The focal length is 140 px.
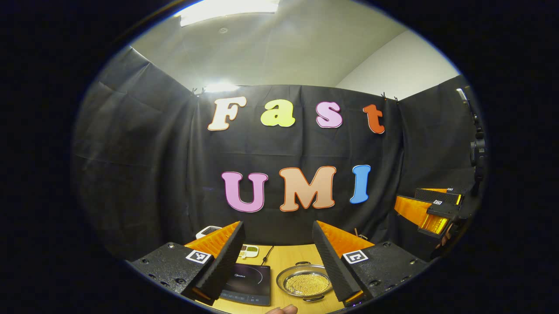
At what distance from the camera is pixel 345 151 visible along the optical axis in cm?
84.4

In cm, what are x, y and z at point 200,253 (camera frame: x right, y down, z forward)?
(-5.5, 7.3, 6.3)

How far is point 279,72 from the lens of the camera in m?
1.985

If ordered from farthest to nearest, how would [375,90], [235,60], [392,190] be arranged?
[235,60], [375,90], [392,190]

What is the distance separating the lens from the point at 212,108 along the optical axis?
96.0 centimetres

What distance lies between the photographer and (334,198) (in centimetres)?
82.7

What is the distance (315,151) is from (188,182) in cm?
96.0

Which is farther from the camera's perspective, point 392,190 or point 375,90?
point 375,90

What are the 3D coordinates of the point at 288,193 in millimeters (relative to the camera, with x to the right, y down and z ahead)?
(56, 235, 834)

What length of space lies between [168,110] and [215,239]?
3.493 ft

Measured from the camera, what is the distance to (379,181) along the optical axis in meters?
0.802

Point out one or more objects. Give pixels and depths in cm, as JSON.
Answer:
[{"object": "small white dish", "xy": [249, 250], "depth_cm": 72.3}, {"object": "wooden bench", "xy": [288, 257], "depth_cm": 68.0}]

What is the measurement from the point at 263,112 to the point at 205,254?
0.978 m

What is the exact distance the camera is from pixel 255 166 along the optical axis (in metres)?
0.880

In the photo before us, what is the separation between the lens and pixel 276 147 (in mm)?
889

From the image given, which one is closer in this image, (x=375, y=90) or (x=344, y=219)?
(x=344, y=219)

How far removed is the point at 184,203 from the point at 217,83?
2.538 m

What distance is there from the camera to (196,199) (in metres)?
0.871
